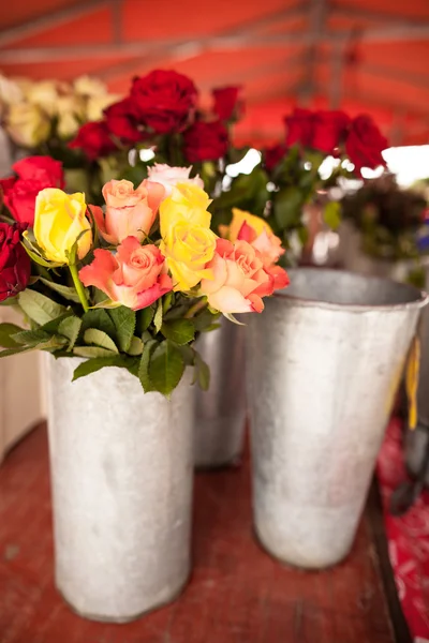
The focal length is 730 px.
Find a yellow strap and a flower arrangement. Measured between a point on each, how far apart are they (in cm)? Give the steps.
Yellow strap: at (413, 380), depth ≈ 84.8 cm
Flower arrangement: at (162, 132), depth ≈ 81.3 cm
Offset across the image ≈ 40.3 cm
Depth offset = 84.8 − 81.3 = 3.5 cm
Total distance = √(offset across the image² + depth offset²) = √(40.3² + 3.5²) = 40.5 cm
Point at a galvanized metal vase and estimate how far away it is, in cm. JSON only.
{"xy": [119, 491], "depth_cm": 75.5}
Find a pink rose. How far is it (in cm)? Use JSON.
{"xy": [129, 273], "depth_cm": 60.5}
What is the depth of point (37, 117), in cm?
98.9
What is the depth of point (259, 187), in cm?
83.7
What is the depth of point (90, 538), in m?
0.773
